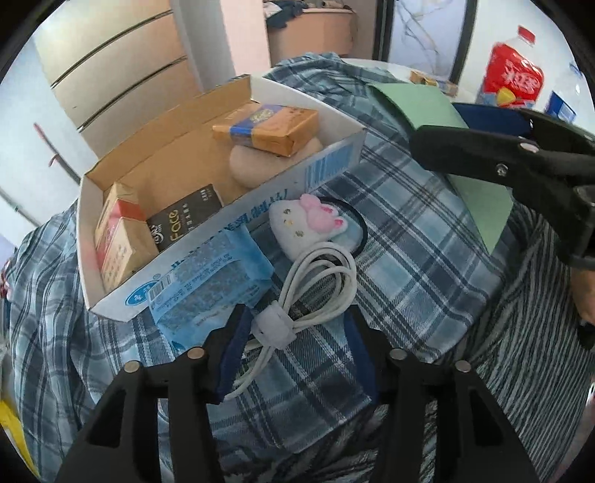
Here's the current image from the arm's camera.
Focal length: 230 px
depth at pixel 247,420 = 4.0 in.
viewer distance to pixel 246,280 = 4.7 in.
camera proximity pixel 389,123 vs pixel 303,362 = Pixel 303,362.
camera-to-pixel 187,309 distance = 4.4 in.
